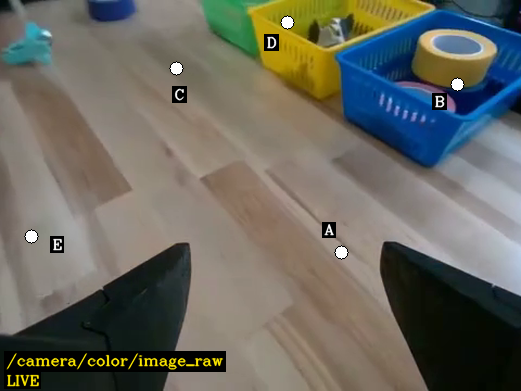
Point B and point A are 18.6 cm apart.
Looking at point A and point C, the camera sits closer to point A.
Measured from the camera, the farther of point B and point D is point D.
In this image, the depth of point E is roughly 22.9 cm.
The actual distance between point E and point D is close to 31.0 cm.
